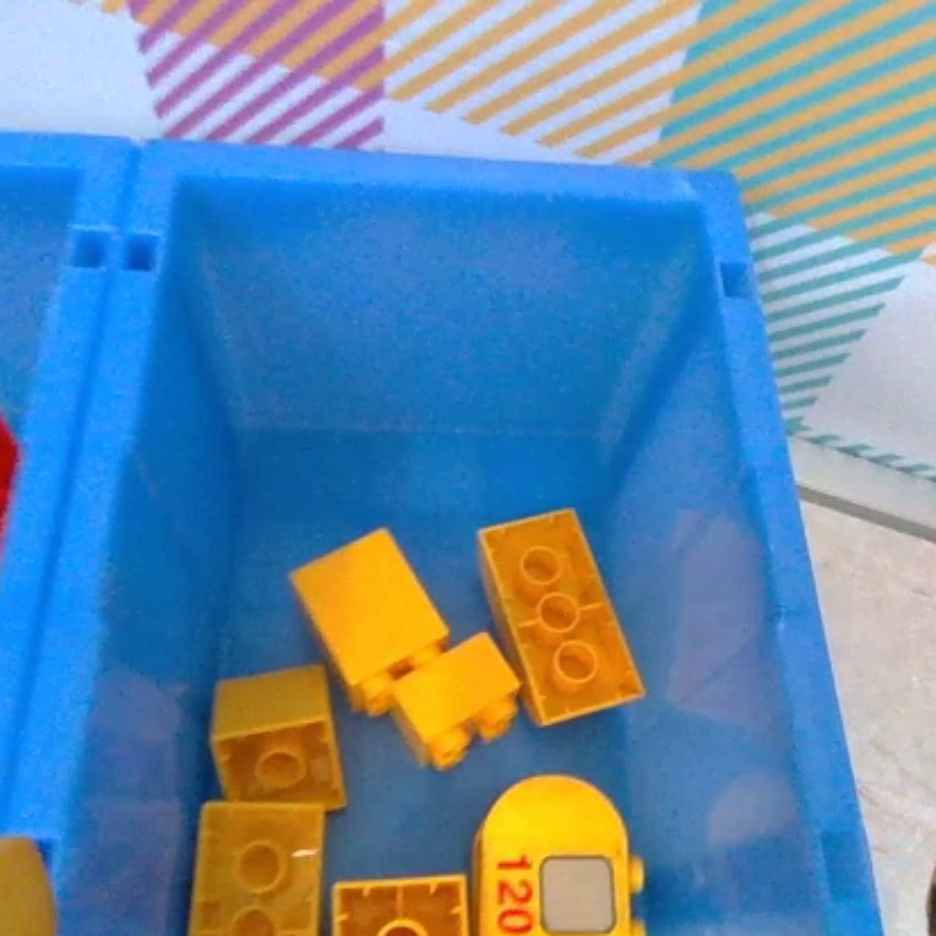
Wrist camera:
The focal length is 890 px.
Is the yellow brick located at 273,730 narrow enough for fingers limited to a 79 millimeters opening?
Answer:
yes
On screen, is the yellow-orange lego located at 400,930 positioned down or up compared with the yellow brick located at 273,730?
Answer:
down
